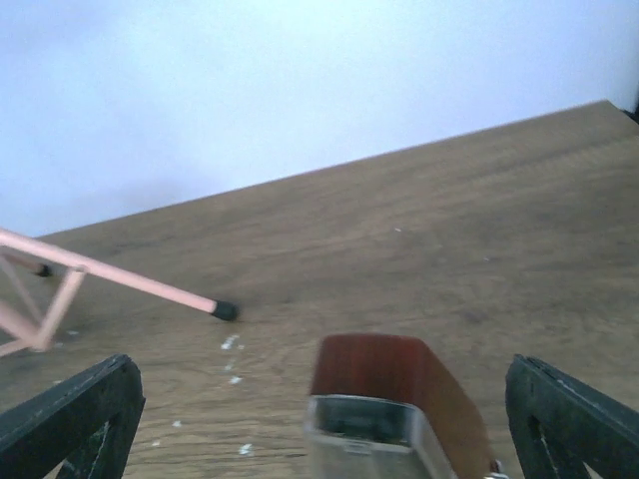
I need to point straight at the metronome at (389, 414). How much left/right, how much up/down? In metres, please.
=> 0.020 to the right and 0.027 down
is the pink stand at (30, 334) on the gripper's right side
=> No
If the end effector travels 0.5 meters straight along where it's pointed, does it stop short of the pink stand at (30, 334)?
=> No
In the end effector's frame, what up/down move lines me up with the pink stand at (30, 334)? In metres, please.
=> 0.195 down
